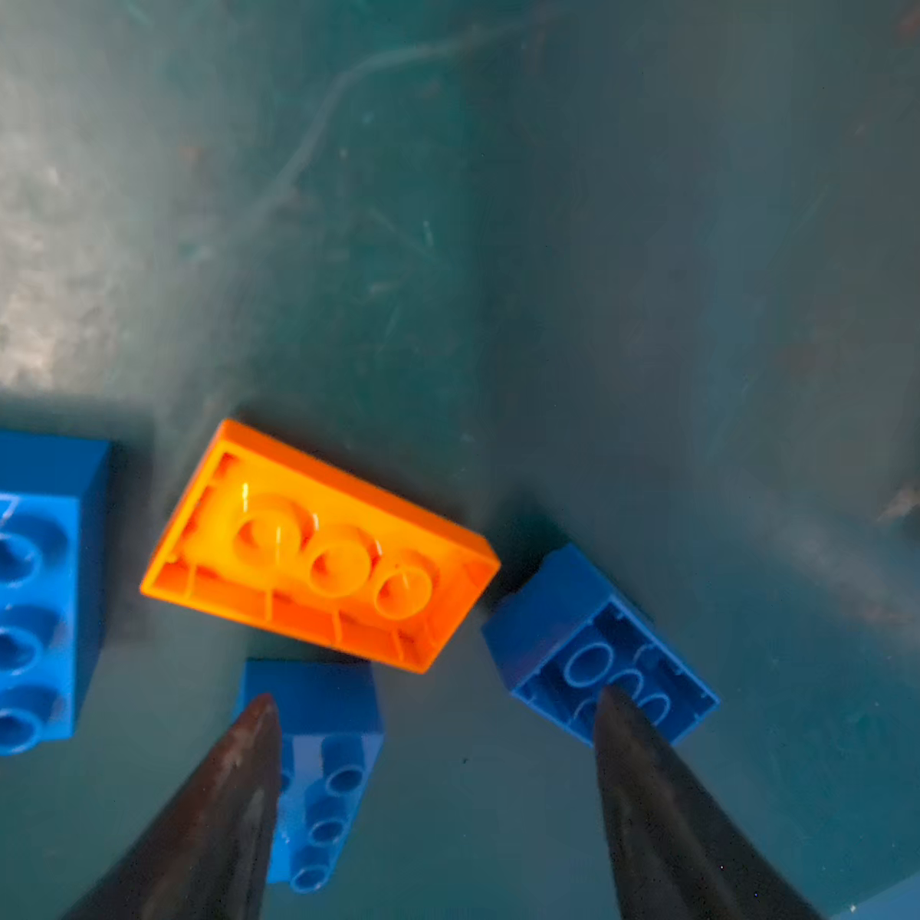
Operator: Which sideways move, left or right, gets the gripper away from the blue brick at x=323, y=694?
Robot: right
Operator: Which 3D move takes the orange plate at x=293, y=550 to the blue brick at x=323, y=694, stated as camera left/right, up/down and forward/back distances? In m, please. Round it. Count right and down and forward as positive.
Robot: [0.00, 0.04, 0.02]
